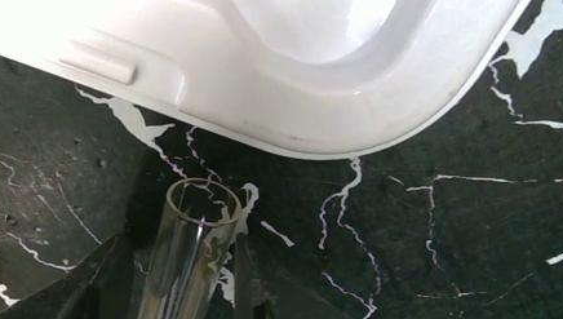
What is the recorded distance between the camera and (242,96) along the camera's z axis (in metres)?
0.111

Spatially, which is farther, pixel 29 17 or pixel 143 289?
pixel 143 289

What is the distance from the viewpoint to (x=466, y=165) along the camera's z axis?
140 millimetres

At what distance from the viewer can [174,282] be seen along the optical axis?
0.152 meters

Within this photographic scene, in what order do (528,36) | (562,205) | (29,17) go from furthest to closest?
1. (562,205)
2. (528,36)
3. (29,17)

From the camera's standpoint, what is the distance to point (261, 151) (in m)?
0.136

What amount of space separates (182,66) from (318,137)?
0.031 metres

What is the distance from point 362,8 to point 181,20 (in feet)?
0.109

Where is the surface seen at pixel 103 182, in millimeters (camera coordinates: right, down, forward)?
(-45, 6, 138)

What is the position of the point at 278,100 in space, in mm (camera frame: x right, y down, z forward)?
(-1, -12, 112)

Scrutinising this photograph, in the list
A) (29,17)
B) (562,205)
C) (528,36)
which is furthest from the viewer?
(562,205)

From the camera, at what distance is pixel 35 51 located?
0.107 metres

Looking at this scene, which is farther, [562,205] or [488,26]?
[562,205]

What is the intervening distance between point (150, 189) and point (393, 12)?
72 millimetres

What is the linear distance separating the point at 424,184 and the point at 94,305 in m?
0.083

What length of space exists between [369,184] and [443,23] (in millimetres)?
47

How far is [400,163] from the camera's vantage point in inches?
5.47

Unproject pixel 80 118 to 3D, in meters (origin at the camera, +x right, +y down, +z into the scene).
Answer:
(-0.048, -0.010, 0.129)

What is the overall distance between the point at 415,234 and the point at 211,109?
0.223 feet

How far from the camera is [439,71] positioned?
0.364ft

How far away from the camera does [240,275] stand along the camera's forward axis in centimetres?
13.8

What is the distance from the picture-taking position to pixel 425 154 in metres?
0.138

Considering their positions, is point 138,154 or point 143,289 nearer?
point 138,154
